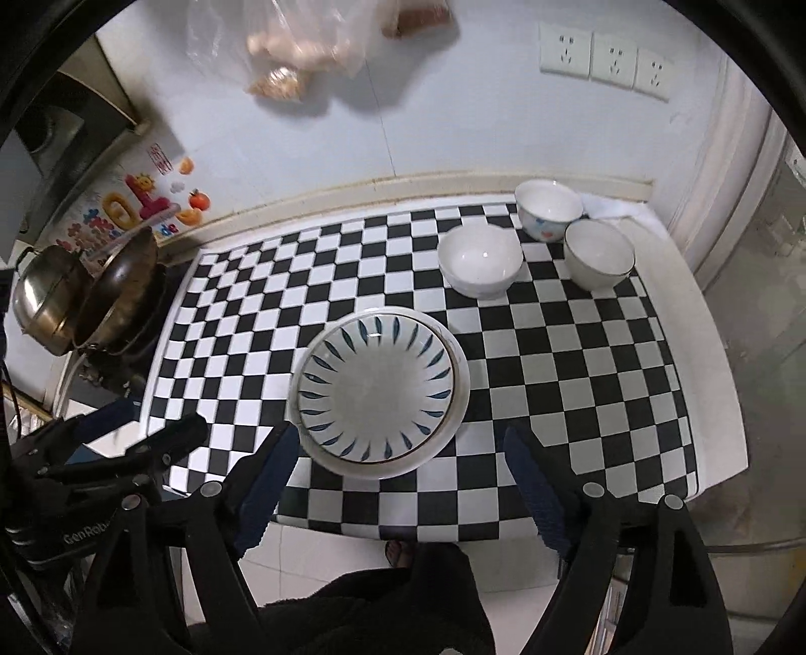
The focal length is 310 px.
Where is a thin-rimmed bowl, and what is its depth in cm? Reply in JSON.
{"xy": [598, 252], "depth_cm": 38.4}
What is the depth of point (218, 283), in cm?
54.5
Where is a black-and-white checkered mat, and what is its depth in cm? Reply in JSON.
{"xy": [554, 363], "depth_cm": 35.8}
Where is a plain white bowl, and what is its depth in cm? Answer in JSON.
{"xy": [478, 260], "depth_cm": 43.2}
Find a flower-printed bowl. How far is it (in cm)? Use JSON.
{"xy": [547, 206], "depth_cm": 42.2}
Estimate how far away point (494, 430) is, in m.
0.34
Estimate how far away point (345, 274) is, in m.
0.48
